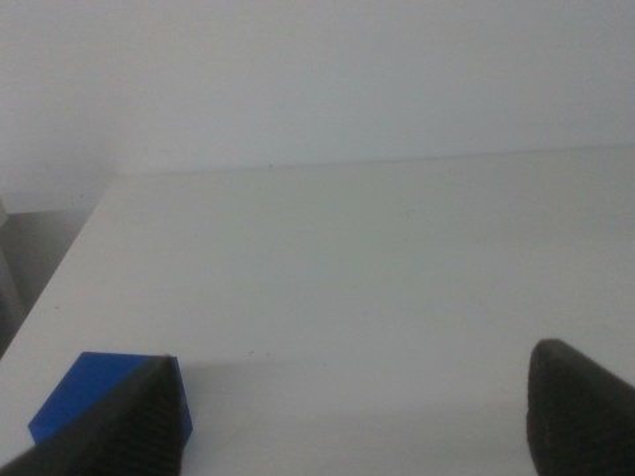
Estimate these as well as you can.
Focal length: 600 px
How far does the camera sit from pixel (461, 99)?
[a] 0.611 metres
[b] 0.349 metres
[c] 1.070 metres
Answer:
a
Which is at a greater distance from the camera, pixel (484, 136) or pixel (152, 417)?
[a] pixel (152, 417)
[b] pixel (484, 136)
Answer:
b
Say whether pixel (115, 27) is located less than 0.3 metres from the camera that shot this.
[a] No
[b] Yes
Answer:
a
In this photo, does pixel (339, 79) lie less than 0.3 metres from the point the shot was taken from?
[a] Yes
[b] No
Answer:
b
